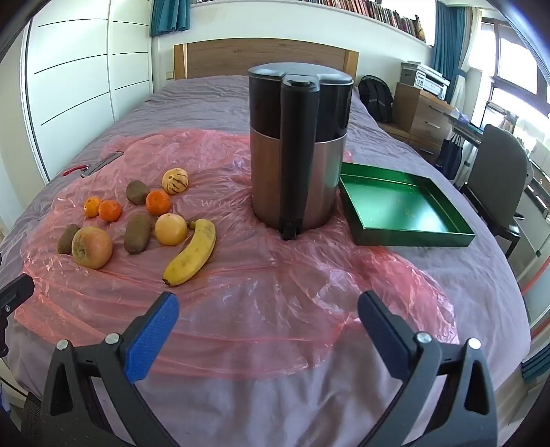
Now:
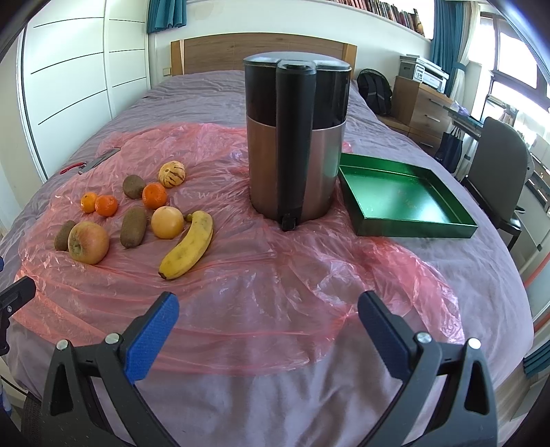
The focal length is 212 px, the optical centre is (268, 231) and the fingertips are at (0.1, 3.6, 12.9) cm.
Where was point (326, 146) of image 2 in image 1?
[328, 158]
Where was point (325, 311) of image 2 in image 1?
[324, 318]
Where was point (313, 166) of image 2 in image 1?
[315, 177]
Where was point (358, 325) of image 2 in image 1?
[356, 331]
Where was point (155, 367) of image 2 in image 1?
[160, 370]
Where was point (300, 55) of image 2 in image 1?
[304, 68]
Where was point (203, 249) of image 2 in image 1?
[206, 257]
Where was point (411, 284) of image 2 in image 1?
[407, 293]
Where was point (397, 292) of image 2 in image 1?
[394, 300]
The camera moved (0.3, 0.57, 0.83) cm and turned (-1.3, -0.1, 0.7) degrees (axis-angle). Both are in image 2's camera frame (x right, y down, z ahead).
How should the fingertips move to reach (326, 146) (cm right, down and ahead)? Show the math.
Match in image 1: (328, 158)
Lens distortion: small
With the camera's turn undone = (328, 158) rotated by (1.3, 0.1, -0.7) degrees = (328, 152)
Shift in y = 152 - 146 = 6 px, too small to triangulate
Depth: about 23.8 cm
Right of the camera: about 7.1 cm
Down from the camera: about -10.3 cm
Offset = (right, down, depth) - fingertips = (7.1, -10.3, 23.8) - (0.1, 3.6, 12.9) = (7.0, -13.9, 10.9) cm
If I closed now, would that point be between the fingertips? no
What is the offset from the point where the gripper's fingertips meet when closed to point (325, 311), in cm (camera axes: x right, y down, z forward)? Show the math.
Match in image 1: (324, 318)
Lens distortion: small
With the camera's turn undone = (324, 318) rotated by (1.3, 0.1, -0.7) degrees = (325, 312)
Shift in y = 312 - 311 = 1 px, too small to triangulate
Depth: about 20.0 cm
Right of the camera: about 5.8 cm
Down from the camera: about 8.1 cm
Offset = (right, down, depth) - fingertips = (5.8, 8.1, 20.0) - (0.1, 3.6, 12.9) = (5.7, 4.5, 7.1) cm
If I closed now, would that point be between the fingertips? no
